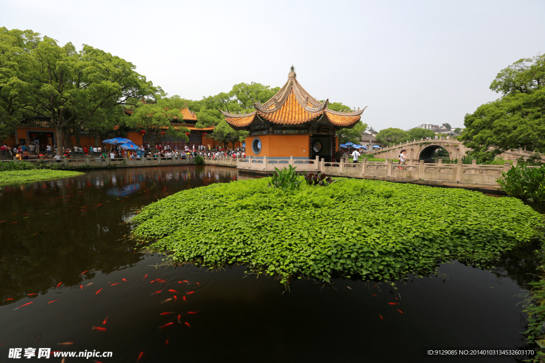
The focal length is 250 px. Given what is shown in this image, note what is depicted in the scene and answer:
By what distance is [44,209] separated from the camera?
26.2 ft

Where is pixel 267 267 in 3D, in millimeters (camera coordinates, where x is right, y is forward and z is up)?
(-78, 4328, -1471)

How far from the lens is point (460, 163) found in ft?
38.2

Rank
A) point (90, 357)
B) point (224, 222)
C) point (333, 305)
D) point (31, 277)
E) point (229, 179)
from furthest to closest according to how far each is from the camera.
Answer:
point (229, 179), point (224, 222), point (31, 277), point (333, 305), point (90, 357)

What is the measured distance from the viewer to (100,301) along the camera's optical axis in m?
3.43

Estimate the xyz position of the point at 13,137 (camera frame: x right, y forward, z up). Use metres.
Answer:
(-26.12, 25.44, 4.40)

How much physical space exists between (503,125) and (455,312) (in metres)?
16.3

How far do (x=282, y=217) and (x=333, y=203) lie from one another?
1.95 meters

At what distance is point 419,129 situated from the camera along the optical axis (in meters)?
68.8

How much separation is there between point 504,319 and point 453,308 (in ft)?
1.76

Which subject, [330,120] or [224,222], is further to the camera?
[330,120]

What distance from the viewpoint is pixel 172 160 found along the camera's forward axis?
27016 mm

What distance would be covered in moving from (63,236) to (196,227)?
3003 mm

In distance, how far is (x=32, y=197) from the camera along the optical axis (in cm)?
970

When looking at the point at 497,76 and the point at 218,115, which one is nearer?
the point at 497,76

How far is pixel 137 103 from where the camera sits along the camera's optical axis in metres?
30.0

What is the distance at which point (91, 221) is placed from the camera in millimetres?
6816

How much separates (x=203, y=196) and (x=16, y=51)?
2038 centimetres

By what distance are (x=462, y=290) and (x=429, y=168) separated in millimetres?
10426

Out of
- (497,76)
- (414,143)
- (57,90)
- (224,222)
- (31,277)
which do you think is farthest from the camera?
(414,143)

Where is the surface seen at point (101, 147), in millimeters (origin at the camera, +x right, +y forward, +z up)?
(-20181, 29828, 4030)

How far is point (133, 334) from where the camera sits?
112 inches
